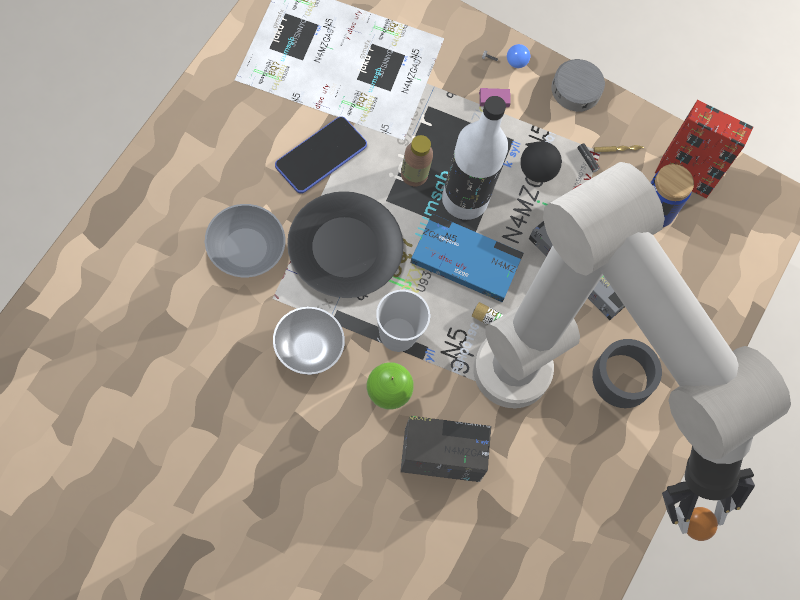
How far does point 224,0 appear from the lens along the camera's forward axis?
298.1cm

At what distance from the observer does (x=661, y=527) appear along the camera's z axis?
262.4 cm

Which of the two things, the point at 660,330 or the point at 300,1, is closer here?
the point at 660,330

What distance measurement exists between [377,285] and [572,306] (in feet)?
1.49

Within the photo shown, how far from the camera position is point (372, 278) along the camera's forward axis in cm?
197.7

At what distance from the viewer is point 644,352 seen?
1.94 metres

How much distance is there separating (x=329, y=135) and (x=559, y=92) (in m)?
0.39

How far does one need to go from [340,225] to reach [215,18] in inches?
44.95

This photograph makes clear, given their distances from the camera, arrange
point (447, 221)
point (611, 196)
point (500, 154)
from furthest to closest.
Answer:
point (447, 221)
point (500, 154)
point (611, 196)

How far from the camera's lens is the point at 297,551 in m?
1.83

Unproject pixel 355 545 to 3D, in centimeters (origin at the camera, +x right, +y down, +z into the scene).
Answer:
(-6.4, 35.5, 183.8)

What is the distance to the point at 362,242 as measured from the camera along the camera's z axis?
2.00 m

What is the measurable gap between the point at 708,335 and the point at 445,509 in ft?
1.98

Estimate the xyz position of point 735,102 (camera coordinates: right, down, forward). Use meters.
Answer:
(0.795, -0.468, 3.011)

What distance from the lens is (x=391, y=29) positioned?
2156 mm

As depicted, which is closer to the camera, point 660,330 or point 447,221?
point 660,330

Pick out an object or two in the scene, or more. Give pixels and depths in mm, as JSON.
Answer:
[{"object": "plate", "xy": [345, 244], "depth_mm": 2001}, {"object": "ball", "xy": [541, 161], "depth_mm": 2020}]

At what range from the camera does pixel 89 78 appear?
287.5cm
